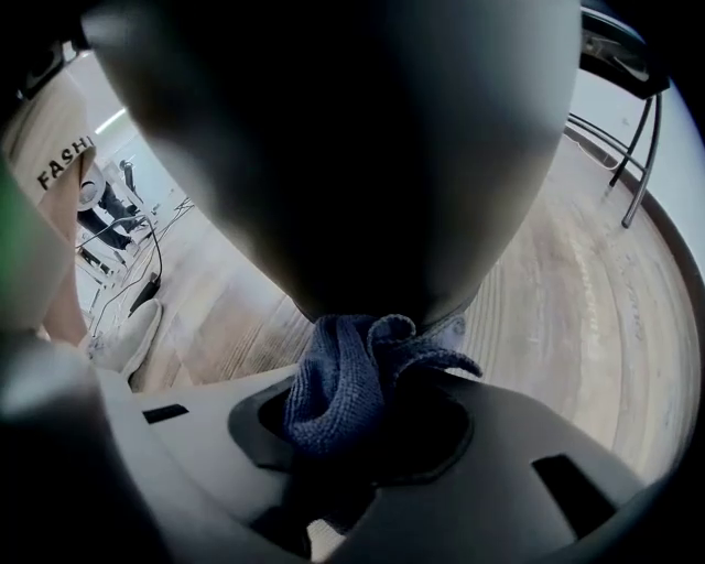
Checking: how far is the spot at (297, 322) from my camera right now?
Roughly 15.4 centimetres
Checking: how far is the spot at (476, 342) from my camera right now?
Roughly 10.9 centimetres
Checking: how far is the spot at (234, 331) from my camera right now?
Roughly 16.3 centimetres
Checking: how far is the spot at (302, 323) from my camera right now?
Roughly 15.3 centimetres
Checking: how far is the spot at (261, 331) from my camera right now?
Roughly 15.7 centimetres
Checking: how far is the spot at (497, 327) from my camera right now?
Roughly 11.0 centimetres
